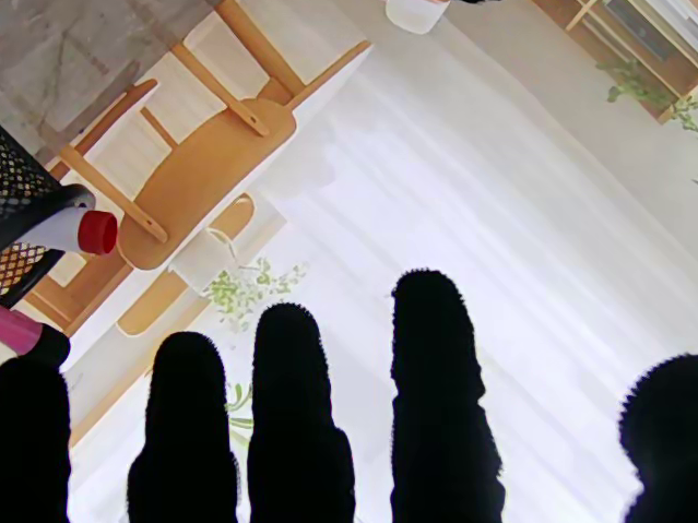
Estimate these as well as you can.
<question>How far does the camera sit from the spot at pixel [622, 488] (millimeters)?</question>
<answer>The camera is 473mm from the spot at pixel [622, 488].</answer>
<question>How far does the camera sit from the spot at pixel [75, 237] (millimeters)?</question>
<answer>The camera is 180mm from the spot at pixel [75, 237].</answer>
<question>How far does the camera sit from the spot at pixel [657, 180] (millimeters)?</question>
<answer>The camera is 520mm from the spot at pixel [657, 180].</answer>
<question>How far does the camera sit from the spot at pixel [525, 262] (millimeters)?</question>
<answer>The camera is 492mm from the spot at pixel [525, 262].</answer>
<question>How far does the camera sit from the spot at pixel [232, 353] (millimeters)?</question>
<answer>The camera is 459mm from the spot at pixel [232, 353].</answer>
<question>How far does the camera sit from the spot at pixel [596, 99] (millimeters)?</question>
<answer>The camera is 522mm from the spot at pixel [596, 99].</answer>
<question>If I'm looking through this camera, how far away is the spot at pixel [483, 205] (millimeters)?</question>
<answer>Looks like 494mm.</answer>
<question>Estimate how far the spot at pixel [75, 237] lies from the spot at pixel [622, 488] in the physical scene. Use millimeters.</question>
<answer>approx 458mm</answer>
